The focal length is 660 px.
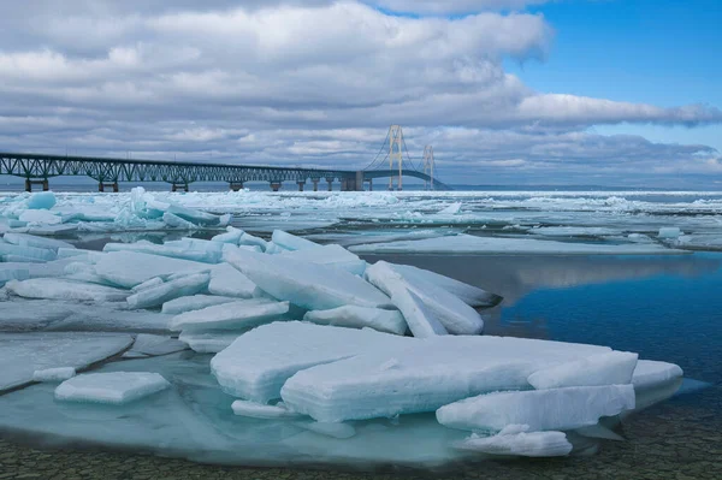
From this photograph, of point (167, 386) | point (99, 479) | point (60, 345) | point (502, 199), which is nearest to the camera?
point (99, 479)

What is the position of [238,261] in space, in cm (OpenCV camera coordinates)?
(-93, 16, 497)

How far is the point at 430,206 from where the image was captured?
36656 millimetres

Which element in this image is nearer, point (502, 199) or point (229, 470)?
point (229, 470)

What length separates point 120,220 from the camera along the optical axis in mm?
19297

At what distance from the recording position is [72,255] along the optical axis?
31.6ft

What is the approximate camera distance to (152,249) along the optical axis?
8.88 meters

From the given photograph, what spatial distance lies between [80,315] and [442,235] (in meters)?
10.7

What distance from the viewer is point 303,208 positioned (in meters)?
32.0

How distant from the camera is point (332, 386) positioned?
3.09 m

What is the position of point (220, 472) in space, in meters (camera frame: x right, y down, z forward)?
(-0.57, 0.95, 2.67)

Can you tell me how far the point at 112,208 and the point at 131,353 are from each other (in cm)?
1886

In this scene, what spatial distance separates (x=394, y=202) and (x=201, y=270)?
34.6 m

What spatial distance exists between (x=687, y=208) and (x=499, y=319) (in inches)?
1303

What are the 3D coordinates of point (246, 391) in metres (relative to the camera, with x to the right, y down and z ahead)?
(-0.61, 0.80, 3.45)

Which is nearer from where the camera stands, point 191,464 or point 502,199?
point 191,464

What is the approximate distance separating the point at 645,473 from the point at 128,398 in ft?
8.33

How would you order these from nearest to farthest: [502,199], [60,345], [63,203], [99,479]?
[99,479] < [60,345] < [63,203] < [502,199]

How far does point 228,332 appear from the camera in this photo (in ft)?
16.3

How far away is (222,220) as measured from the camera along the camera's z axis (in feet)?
65.6

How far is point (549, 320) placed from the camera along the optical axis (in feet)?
18.7

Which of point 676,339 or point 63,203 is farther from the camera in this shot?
point 63,203

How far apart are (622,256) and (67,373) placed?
9.09 meters
